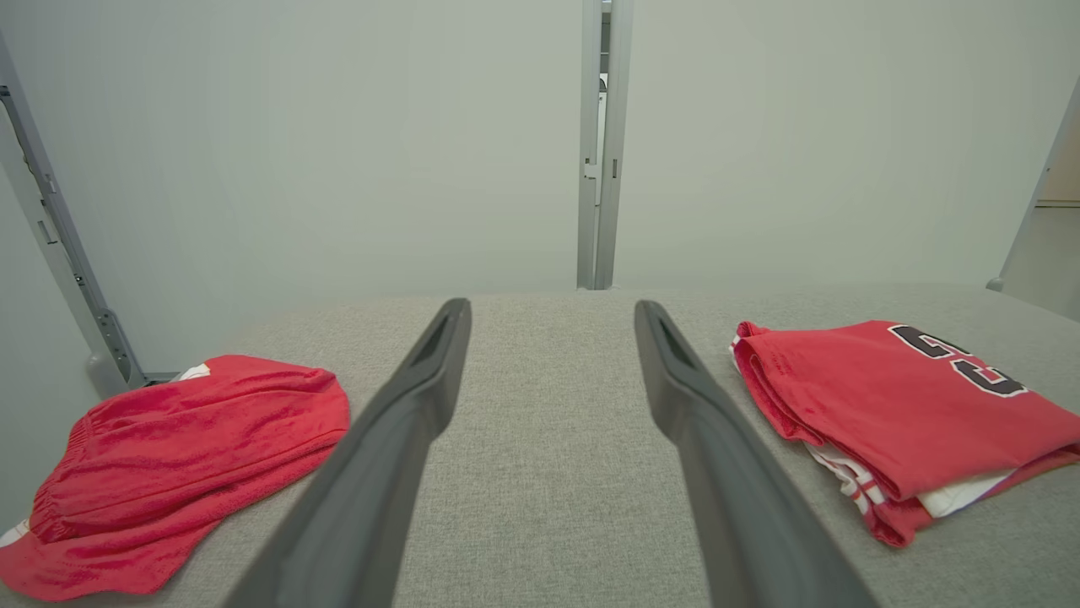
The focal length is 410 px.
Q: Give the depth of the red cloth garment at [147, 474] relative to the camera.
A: Approx. 24.3 centimetres
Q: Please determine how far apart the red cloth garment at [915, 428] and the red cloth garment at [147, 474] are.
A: Approx. 50.1 centimetres
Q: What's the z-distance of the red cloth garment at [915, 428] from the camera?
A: Approx. 26.8 centimetres
